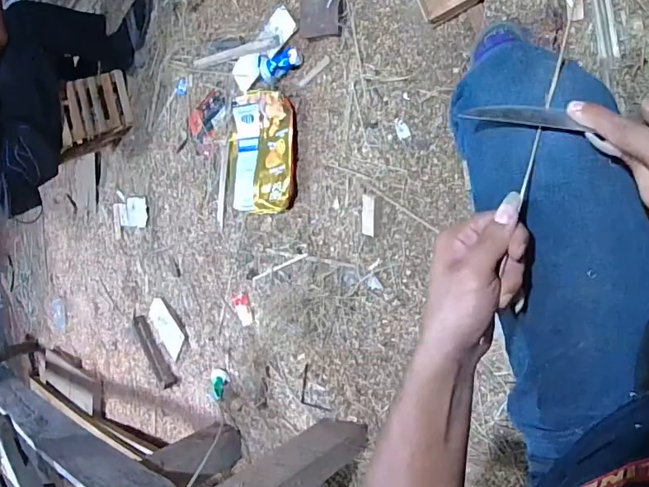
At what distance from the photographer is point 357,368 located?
108.7 cm

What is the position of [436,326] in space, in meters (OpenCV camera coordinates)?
(0.080, 0.060, 0.361)

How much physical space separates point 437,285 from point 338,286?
0.75 metres

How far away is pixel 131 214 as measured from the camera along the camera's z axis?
64.38 inches

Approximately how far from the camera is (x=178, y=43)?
1.38 meters

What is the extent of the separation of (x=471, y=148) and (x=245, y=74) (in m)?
0.90

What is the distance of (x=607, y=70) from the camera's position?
72.4cm

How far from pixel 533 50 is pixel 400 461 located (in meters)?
0.35

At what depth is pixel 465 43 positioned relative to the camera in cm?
87.5

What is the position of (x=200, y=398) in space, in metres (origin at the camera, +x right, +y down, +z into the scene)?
(-0.409, 0.457, 1.487)

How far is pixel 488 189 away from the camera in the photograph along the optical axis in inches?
15.73

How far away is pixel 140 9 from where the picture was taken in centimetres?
151.0

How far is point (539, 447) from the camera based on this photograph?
0.45 metres

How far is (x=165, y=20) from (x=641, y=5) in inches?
51.24

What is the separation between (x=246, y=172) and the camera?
1228 mm

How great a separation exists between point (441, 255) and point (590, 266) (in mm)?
118

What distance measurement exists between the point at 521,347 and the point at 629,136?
0.697 feet

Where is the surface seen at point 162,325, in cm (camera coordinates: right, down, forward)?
(-54.2, 25.5, 157.8)
